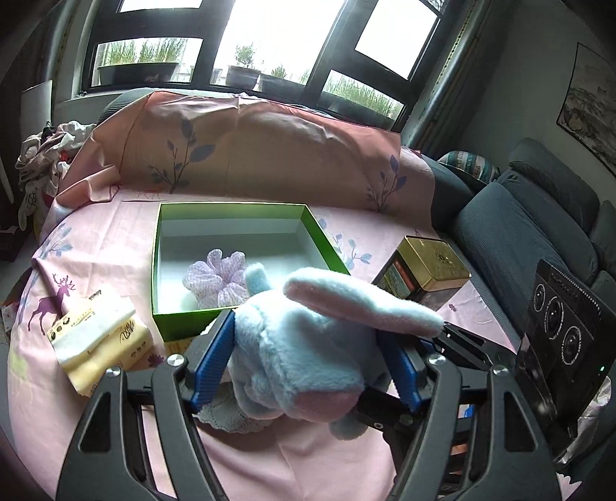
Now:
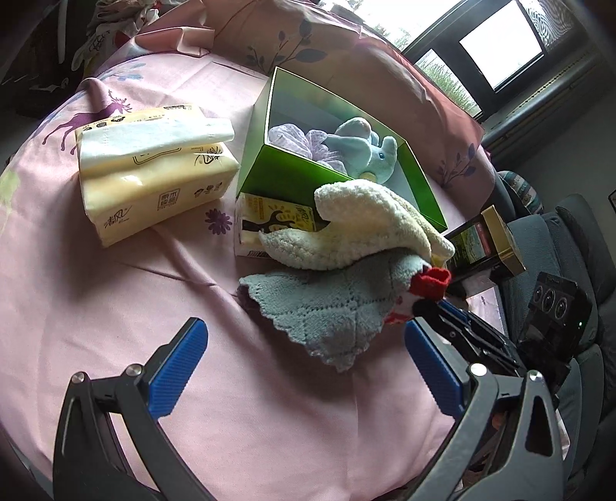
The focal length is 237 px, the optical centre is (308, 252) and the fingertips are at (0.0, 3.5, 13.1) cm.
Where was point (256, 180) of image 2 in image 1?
[167, 329]
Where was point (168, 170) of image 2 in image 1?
[107, 353]
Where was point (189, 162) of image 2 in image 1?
[117, 342]
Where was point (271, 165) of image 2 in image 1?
[168, 321]
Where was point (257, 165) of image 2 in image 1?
[159, 324]
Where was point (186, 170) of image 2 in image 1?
[117, 349]
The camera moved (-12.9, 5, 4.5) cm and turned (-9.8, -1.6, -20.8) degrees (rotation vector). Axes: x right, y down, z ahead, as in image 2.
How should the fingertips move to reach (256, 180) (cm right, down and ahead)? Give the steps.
Same point in image 1: (167, 329)
Lens distortion: too large to triangulate
Estimated depth: about 19.3 cm
Right of the camera: about -4.5 cm
Down from the camera: about -6.1 cm
Offset = (right, down, depth) - fingertips = (-4.5, -6.1, 19.3) - (0.0, 3.5, 13.1) = (-4.5, -9.6, 6.2) cm
Is that point where the fingertips would close? no
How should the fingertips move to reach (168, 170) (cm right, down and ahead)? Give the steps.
Same point in image 1: (107, 353)
Lens distortion: too large to triangulate
Estimated depth: about 12.8 cm
Right of the camera: about -9.2 cm
Down from the camera: about -5.3 cm
Offset = (right, down, depth) - fingertips = (-9.2, -5.3, 12.8) - (0.0, 3.5, 13.1) = (-9.2, -8.8, -0.3) cm
Is that point where the fingertips would close? no
